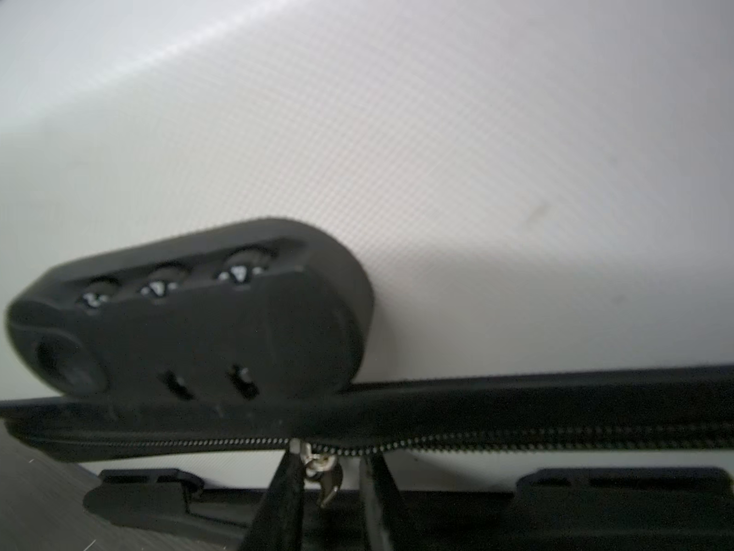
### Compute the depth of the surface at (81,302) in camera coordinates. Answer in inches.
The surface at (81,302) sits about 2.4 in away.

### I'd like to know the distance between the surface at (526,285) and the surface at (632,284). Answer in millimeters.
It's about 17 mm.

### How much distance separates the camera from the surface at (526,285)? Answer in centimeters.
6.1 cm.

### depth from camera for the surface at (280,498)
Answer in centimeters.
Maybe 6.6 cm.

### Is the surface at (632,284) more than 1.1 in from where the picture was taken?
Yes

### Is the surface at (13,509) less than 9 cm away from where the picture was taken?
No

